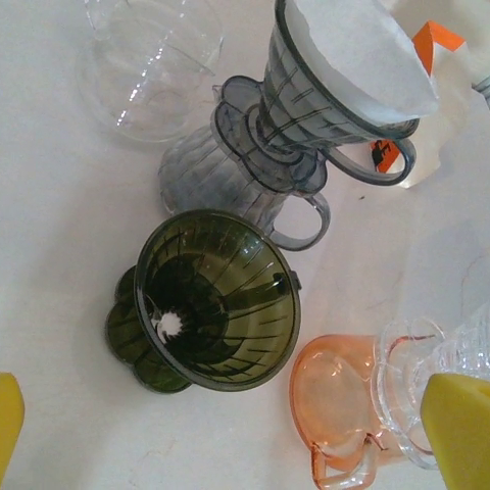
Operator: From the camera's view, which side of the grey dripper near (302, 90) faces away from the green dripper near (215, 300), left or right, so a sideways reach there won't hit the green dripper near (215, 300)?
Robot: right
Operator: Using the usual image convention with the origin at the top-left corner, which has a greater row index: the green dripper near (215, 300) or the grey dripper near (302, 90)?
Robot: the green dripper
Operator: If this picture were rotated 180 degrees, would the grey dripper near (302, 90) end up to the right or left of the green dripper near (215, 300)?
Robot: left
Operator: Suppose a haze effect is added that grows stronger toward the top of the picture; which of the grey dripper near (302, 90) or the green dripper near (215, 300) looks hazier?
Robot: the grey dripper
